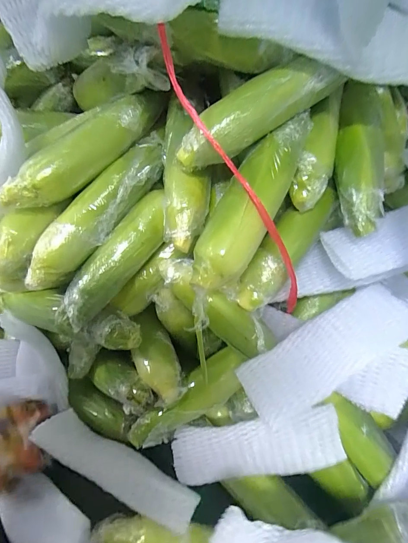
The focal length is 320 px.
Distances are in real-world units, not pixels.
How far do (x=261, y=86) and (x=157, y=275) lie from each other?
0.238 m

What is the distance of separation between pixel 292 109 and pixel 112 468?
0.455 m

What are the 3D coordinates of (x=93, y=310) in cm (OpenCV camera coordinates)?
(-12.9, 4.6, 37.0)

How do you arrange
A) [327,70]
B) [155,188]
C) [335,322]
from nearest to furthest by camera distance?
[327,70]
[335,322]
[155,188]

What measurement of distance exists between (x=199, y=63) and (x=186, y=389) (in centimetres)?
37.8

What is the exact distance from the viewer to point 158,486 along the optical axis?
376 mm

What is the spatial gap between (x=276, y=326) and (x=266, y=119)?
0.258 meters

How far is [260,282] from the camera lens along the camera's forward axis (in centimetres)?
36.1

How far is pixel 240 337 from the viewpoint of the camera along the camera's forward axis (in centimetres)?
38.4

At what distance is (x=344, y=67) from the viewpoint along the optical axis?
0.303 meters

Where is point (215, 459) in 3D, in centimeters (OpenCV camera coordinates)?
(1.4, 23.2, 39.3)

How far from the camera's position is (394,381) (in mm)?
333

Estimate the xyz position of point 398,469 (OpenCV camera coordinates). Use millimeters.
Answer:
(231, 235, 377)

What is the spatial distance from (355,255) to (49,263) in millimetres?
339

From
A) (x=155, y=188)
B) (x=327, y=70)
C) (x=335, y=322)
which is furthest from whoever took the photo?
(x=155, y=188)

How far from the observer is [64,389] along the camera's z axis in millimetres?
449

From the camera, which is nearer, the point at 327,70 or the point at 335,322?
the point at 327,70

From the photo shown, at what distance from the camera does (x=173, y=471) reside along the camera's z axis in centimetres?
41.4

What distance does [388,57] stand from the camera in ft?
0.923

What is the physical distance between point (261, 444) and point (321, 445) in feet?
0.219

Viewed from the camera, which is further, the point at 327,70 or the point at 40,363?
the point at 40,363

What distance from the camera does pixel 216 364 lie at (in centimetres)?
41.1

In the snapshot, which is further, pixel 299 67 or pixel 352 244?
pixel 352 244
